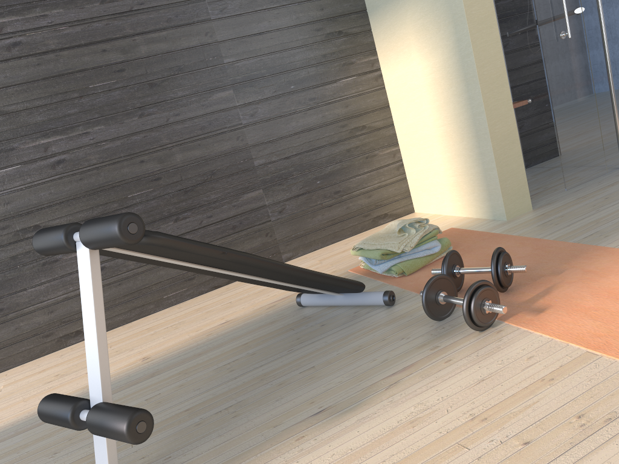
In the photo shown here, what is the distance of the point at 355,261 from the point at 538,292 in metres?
1.18

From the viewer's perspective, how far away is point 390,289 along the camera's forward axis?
2448 millimetres

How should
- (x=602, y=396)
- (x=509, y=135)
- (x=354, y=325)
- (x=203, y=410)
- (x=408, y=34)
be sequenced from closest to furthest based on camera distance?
1. (x=602, y=396)
2. (x=203, y=410)
3. (x=354, y=325)
4. (x=509, y=135)
5. (x=408, y=34)

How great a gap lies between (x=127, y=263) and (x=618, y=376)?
247 centimetres

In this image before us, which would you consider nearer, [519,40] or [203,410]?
[203,410]

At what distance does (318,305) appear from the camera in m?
2.46

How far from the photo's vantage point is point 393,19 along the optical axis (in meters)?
3.29

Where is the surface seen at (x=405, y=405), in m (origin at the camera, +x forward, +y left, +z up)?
(1.53, -0.27, -0.50)

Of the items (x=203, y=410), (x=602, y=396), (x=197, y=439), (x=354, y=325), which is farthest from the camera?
(x=354, y=325)

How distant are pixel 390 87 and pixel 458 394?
2.49 m

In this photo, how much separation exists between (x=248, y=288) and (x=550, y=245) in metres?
1.61

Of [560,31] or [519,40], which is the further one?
[519,40]

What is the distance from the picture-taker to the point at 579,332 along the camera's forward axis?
1.65 metres

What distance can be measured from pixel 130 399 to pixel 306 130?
1984 millimetres

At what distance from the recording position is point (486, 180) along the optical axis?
9.92 feet

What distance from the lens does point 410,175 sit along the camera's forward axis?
3694 mm

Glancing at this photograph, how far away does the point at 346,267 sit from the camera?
116 inches

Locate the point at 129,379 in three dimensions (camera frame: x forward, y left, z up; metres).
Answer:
(2.26, 0.76, -0.62)

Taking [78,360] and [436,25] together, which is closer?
[78,360]

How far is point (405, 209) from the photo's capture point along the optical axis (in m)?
3.76

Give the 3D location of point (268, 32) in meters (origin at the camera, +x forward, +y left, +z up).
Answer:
(3.25, 0.25, 1.21)

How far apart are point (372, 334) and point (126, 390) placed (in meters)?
1.02

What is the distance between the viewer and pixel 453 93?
3037mm
